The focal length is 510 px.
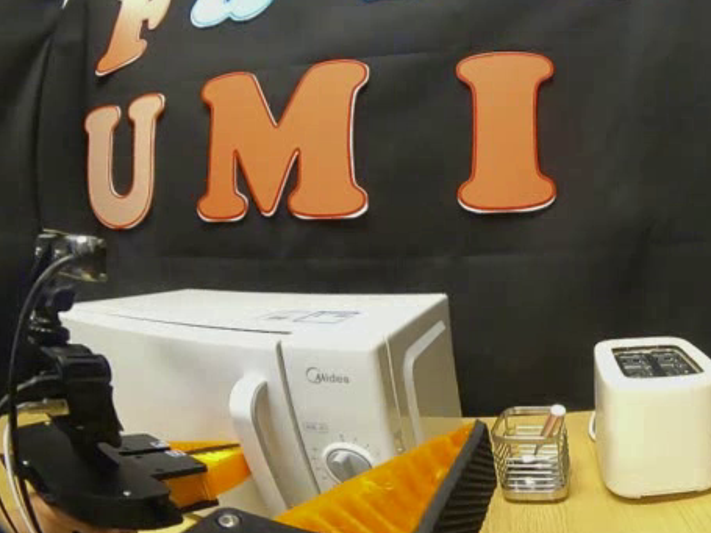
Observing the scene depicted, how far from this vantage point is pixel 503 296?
29.19 inches

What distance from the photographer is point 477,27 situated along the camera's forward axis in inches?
28.28

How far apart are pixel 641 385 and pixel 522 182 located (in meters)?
0.43

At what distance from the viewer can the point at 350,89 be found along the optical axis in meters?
0.80

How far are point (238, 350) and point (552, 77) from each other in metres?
0.64

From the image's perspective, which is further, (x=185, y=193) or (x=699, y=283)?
(x=185, y=193)

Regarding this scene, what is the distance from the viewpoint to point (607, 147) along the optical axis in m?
0.67

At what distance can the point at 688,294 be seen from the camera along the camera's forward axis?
639 mm

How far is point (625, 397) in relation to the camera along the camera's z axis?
0.38m

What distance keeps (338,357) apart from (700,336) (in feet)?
1.99

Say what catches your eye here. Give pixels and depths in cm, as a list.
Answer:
- toaster (657, 416): 36.8 cm
- microwave oven (266, 374): 38.1 cm

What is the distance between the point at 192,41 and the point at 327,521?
1.05 metres

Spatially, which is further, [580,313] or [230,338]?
[580,313]

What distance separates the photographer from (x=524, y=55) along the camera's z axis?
0.70m

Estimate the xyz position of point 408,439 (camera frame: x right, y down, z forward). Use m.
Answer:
(0.030, 0.156, 0.382)

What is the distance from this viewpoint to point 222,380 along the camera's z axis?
40.2cm

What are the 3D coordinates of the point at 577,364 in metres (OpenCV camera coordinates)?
(0.333, 0.183, 0.713)

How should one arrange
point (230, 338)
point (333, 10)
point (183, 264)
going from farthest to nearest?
point (183, 264) > point (333, 10) > point (230, 338)
